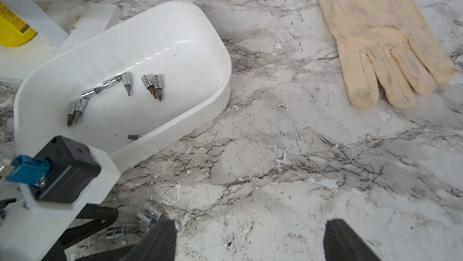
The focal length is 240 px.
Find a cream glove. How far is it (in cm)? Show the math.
Position in the image: (387, 45)
Edges: (336, 45), (423, 18)
Span in the image = sqrt((423 - 336)^2 + (45 - 18)^2) = 91 px
True span: about 13.0 cm
Depth = focal length * true span / span in the image = 240 * 13.0 / 91 = 34.3 cm
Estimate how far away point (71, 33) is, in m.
0.382
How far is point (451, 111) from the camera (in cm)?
28.5
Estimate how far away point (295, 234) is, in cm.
24.7
